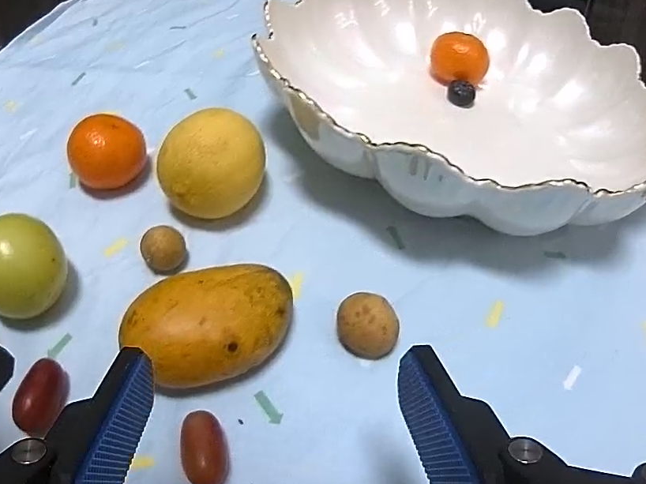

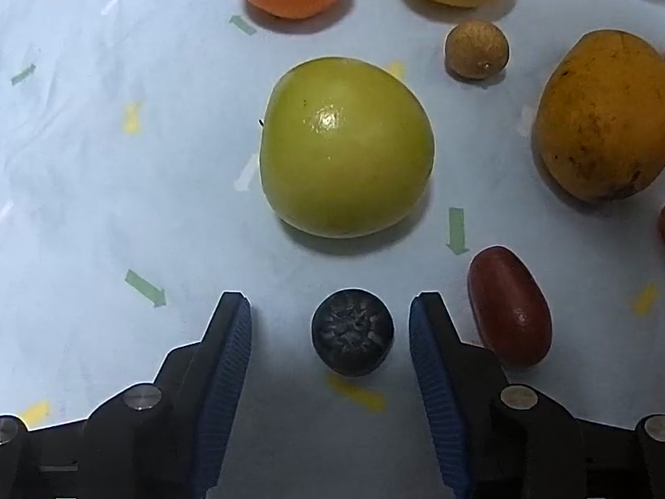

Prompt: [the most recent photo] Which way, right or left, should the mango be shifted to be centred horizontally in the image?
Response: Left

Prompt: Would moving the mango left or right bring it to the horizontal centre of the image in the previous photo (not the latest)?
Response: Right

